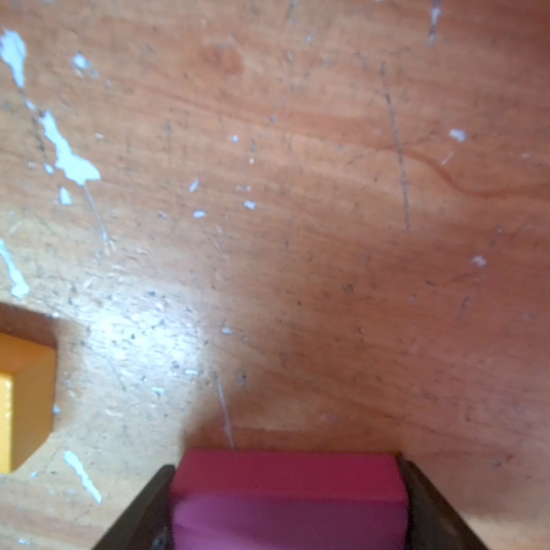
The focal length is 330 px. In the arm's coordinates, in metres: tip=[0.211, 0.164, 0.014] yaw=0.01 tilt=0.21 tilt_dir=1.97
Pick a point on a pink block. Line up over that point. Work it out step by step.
Pink block: pixel (279, 516)
Where the gripper would land: (290, 482)
Gap right in the picture: about -0.001 m
Gap up in the picture: about 0.001 m
Picture right, in the arm's axes = (cos(yaw), sin(yaw)) = (cos(0.01), sin(0.01)) = (1.000, 0.010)
Picture up, in the arm's axes = (-sin(yaw), cos(yaw)) = (-0.010, 1.000)
Move = gap right * picture right + gap up * picture up = -0.001 * (1.000, 0.010) + 0.001 * (-0.010, 1.000) = (-0.001, 0.001) m
Target = tip + move = (0.211, 0.164) + (-0.001, 0.001) = (0.210, 0.165) m
Length of the move = sqrt((-0.001)^2 + 0.001^2) = 0.001 m
Lined up to begin with (within 0.02 m)? 0.001 < 0.02, so yes
